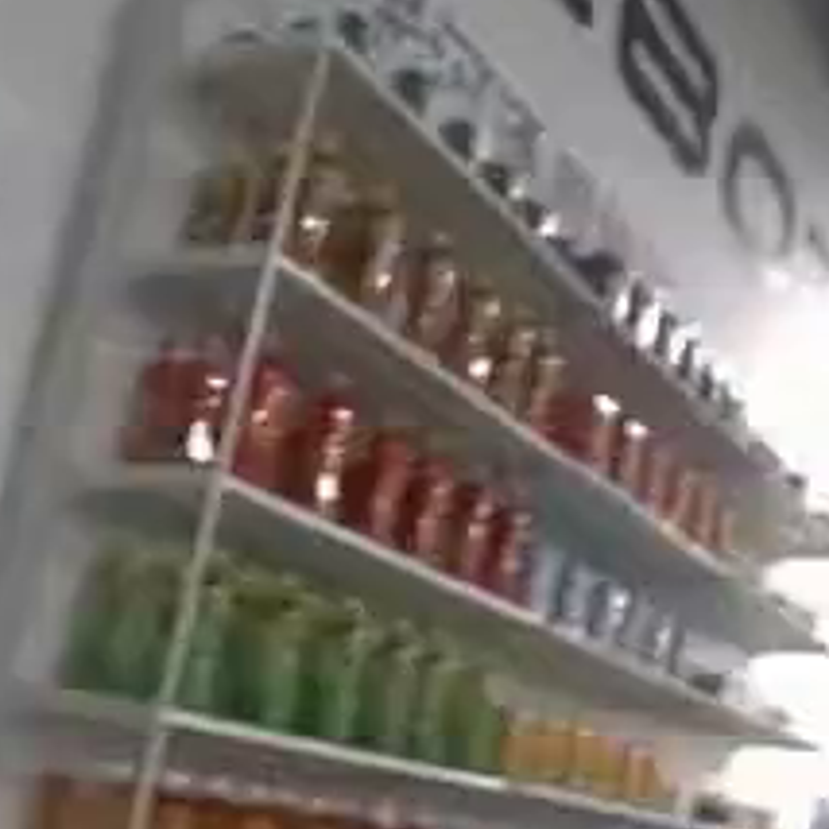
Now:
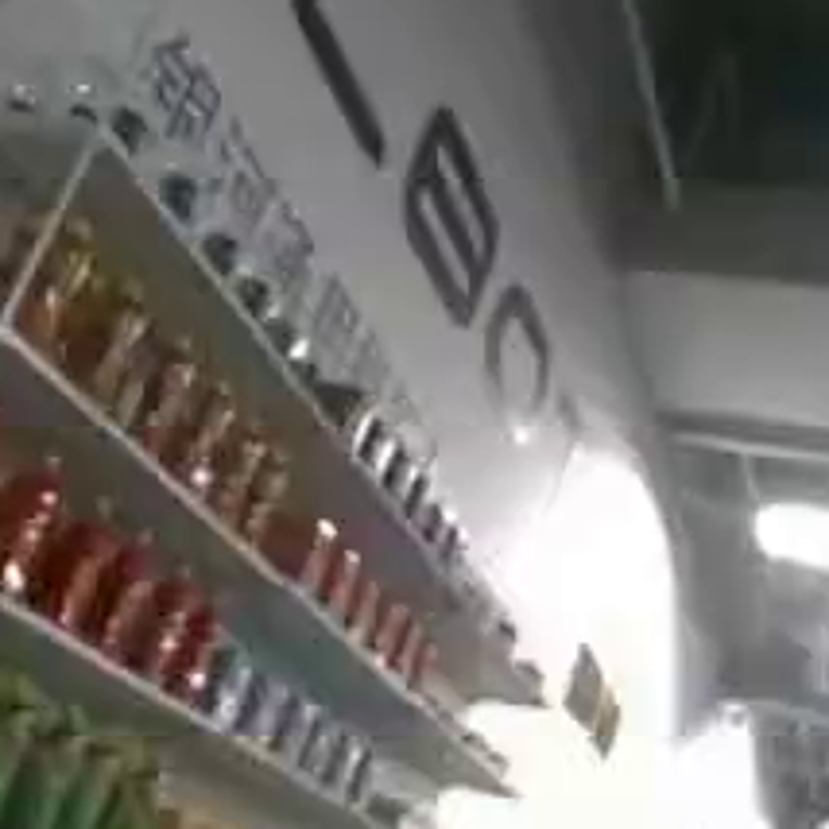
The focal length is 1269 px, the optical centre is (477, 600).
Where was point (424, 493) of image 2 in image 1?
[693, 354]
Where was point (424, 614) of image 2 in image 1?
[713, 478]
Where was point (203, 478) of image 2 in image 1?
[481, 372]
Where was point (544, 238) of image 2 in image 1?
[766, 64]
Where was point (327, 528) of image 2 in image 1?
[606, 405]
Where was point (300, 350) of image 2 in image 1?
[550, 227]
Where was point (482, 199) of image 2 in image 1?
[695, 38]
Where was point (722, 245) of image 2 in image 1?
out of view
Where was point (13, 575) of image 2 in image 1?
[326, 497]
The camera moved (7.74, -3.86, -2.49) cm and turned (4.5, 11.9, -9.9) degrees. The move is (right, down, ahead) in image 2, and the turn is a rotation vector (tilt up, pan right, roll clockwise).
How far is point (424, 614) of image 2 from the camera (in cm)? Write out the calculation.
In image 1: (713, 478)
Lens distortion: small
Corrected for the turn = (713, 478) rotated by (-4.5, -11.9, 9.9) degrees = (456, 598)
Disparity in x = 456 - 424 = 32 px
Pixels from centre = 456 - 477 = -21 px
Depth = (focal length * move right - pixels from centre * move ahead) / disparity = (1269 * 7.74 - (-21) * (-2.49)) / 32 = (9822.06 - 52.29) / 32 = 9769.77 / 32 = 305.3 cm
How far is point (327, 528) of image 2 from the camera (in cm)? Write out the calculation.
In image 1: (606, 405)
Lens distortion: small
Corrected for the turn = (606, 405) rotated by (-4.5, -11.9, 9.9) degrees = (365, 508)
Disparity in x = 365 - 327 = 38 px
Pixels from centre = 365 - 477 = -112 px
Depth = (focal length * move right - pixels from centre * move ahead) / disparity = (1269 * 7.74 - (-112) * (-2.49)) / 38 = (9822.06 - 278.88) / 38 = 9543.18 / 38 = 251.1 cm
